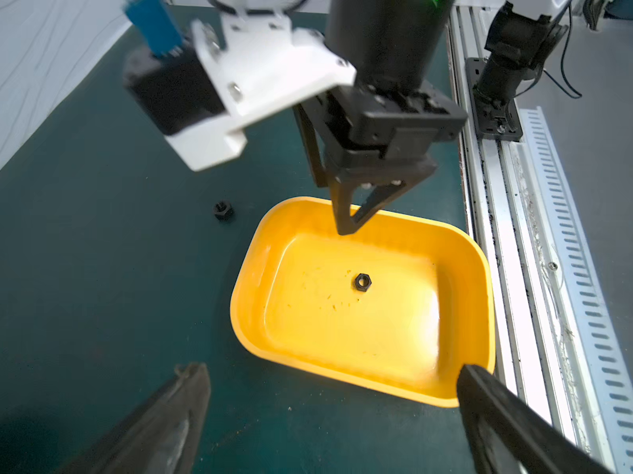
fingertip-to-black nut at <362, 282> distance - 23 cm
